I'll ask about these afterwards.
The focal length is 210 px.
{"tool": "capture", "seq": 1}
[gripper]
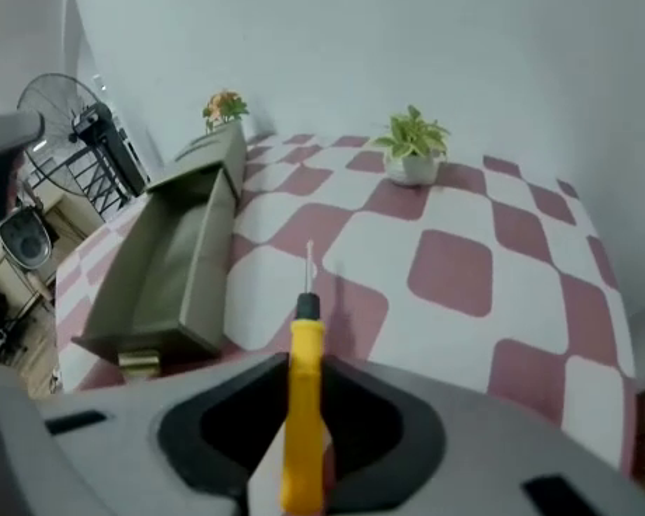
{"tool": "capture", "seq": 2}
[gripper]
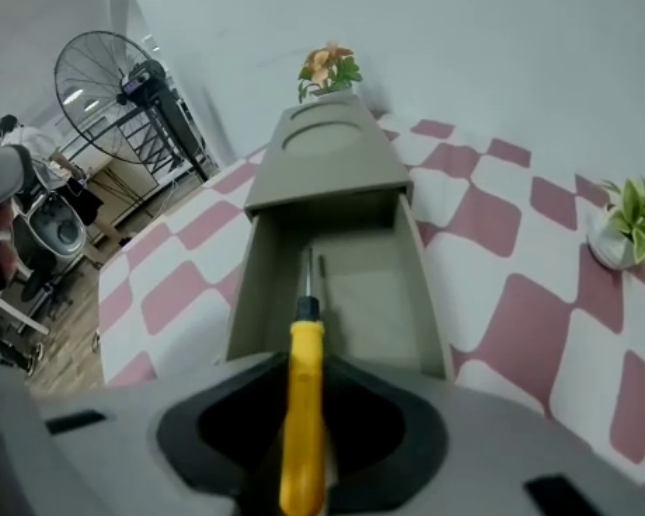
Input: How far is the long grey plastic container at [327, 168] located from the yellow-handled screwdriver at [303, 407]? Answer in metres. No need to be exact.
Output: 0.15 m
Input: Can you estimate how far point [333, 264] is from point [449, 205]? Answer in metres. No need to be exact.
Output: 0.13 m
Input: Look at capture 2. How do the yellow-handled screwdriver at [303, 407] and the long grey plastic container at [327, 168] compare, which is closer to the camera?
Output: the yellow-handled screwdriver
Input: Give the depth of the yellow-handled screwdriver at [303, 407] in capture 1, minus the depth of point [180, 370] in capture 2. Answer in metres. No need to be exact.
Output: -0.05 m
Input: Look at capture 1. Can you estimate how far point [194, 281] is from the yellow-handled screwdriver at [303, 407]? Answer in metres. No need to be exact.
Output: 0.11 m
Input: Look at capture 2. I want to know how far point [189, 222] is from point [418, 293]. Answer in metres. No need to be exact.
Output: 0.30 m
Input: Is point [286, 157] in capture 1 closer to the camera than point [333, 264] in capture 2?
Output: no
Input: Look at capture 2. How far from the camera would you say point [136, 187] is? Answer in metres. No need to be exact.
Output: 1.82 m
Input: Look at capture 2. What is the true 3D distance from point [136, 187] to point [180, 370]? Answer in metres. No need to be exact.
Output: 2.70 m
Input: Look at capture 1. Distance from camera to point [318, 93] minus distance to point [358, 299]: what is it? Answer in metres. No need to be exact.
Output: 0.21 m
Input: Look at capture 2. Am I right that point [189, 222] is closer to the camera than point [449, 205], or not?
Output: no
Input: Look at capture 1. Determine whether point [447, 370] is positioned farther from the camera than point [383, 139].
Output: no
